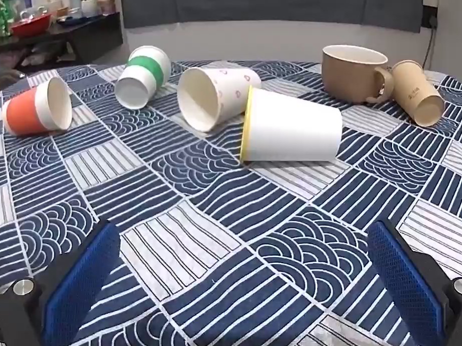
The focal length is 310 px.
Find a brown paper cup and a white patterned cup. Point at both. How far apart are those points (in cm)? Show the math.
Brown paper cup: pixel (418, 99), depth ~ 34.5 cm
White patterned cup: pixel (216, 99), depth ~ 35.1 cm
Gap across the image ~ 25.7 cm
Depth gap = 35.1 - 34.5 = 0.6 cm
Straight-line distance = sqrt(gap across the image**2 + depth gap**2) = sqrt(25.7**2 + 0.6**2) = 25.7 cm
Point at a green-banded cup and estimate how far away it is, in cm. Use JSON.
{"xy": [141, 84], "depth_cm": 40.3}
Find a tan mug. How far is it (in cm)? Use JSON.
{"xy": [353, 74], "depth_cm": 39.2}
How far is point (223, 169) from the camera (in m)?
0.30
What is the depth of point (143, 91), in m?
0.41
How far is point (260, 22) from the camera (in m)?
1.06
